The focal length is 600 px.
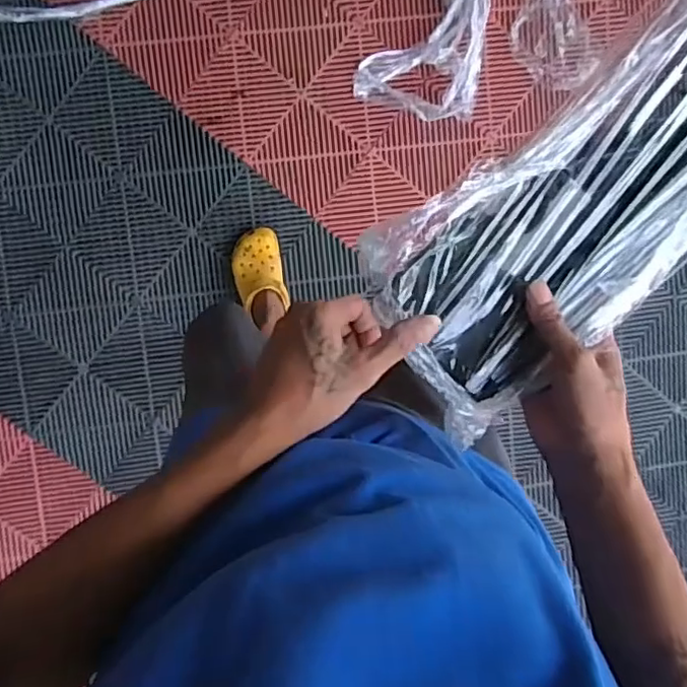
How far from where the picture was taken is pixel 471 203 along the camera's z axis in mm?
465

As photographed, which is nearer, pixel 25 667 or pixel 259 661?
pixel 259 661

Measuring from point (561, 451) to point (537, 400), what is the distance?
0.04m

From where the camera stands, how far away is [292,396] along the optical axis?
416 mm

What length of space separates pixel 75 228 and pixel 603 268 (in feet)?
3.82

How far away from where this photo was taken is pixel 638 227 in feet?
1.61

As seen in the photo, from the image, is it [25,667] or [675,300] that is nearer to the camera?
[25,667]

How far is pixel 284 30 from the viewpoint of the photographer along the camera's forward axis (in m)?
1.25

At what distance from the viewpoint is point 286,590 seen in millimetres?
291

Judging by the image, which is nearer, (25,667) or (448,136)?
(25,667)

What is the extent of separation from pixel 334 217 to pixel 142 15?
2.025ft

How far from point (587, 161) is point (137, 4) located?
3.579 ft

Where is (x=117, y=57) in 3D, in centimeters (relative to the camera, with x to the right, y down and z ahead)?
(-49.7, -63.0, 118.6)

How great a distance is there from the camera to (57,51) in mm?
1160

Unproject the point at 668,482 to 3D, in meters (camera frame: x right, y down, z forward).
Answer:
(0.805, 0.324, 1.708)

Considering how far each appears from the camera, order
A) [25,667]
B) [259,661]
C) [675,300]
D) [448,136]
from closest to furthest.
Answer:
1. [259,661]
2. [25,667]
3. [448,136]
4. [675,300]

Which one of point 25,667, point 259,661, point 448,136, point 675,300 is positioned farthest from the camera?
point 675,300

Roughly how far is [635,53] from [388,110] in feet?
2.88

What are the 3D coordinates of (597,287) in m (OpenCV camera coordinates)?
(0.193, -0.049, 0.492)

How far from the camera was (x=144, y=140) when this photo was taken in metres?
1.26

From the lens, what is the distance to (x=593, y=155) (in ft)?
1.58

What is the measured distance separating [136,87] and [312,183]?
0.45m

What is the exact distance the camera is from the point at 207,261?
1365 mm
